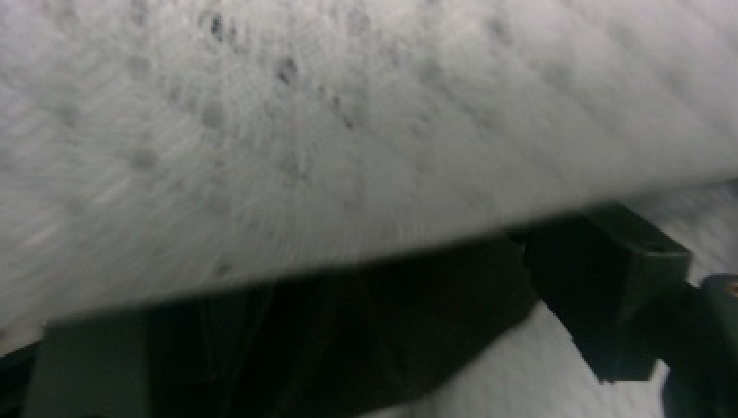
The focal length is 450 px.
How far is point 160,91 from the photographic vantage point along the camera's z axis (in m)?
0.064

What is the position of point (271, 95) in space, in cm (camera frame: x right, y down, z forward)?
(-1.6, -1.8, 7.2)

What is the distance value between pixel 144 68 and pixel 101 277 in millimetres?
32

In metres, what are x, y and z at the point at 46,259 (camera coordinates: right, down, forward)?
(-0.046, 0.007, 0.063)

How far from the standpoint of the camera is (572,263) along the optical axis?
93 millimetres

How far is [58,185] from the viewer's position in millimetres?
62

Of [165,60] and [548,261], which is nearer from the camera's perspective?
[165,60]

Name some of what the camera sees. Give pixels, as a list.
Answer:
- mesh [345,109]

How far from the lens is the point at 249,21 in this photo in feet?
0.236

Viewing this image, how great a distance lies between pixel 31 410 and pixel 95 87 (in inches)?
1.67

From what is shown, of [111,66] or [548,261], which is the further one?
[548,261]

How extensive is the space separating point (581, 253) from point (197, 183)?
0.074 metres

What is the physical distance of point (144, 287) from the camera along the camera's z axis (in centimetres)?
6.9

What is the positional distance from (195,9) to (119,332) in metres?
0.052

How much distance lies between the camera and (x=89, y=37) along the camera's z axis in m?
0.068

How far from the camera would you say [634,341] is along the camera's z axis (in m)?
0.081

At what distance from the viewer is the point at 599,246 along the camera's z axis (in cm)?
8.5
